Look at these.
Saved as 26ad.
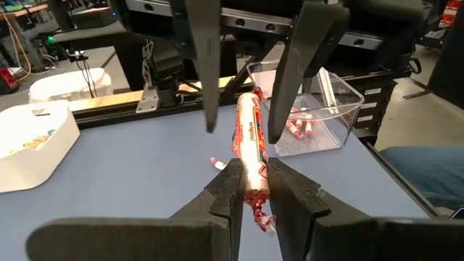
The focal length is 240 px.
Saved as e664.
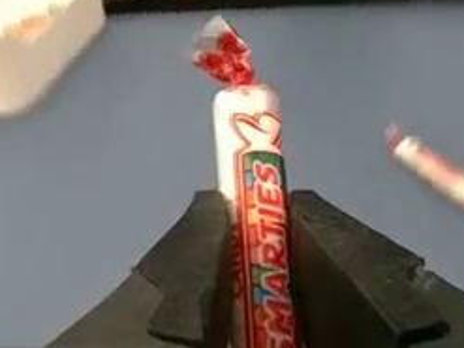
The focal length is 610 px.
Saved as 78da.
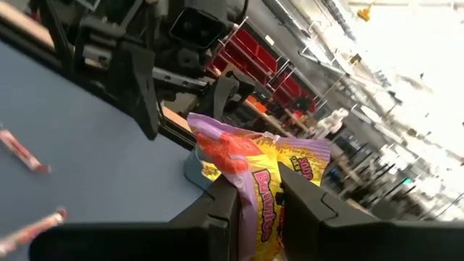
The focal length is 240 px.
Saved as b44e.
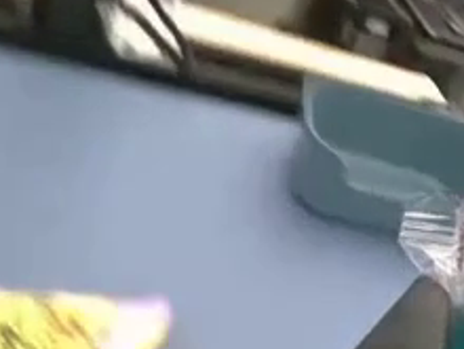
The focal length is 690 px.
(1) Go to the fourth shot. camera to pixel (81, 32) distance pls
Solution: 54.7 cm
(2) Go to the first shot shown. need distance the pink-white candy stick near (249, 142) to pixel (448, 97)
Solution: 251.7 cm
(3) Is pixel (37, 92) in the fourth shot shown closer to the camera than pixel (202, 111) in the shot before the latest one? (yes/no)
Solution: no
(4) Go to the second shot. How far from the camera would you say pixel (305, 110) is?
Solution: 46.6 cm
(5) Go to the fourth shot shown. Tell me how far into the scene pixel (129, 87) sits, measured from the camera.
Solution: 54.4 cm
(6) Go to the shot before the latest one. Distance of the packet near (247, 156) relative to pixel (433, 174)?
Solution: 575.4 cm
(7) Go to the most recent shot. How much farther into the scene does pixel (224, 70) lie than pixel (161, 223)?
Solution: 16.0 cm
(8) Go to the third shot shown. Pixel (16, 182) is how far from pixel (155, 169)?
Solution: 22.4 cm
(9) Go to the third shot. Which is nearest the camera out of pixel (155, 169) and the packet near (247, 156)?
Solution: the packet near (247, 156)
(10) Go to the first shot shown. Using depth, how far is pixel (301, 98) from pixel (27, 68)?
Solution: 449.5 cm
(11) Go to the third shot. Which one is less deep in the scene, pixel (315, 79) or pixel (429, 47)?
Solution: pixel (429, 47)
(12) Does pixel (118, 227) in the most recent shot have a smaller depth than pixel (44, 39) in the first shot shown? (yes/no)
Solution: yes
